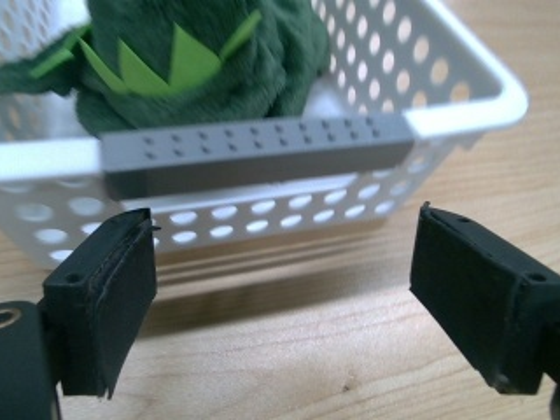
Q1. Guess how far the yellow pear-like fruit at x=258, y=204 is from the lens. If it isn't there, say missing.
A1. missing

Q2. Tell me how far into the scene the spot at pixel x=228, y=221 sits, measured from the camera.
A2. around 14.7 cm

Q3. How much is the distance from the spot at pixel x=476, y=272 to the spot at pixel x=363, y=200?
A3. around 8.1 cm

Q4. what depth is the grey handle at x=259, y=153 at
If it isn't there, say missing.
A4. around 9.8 cm

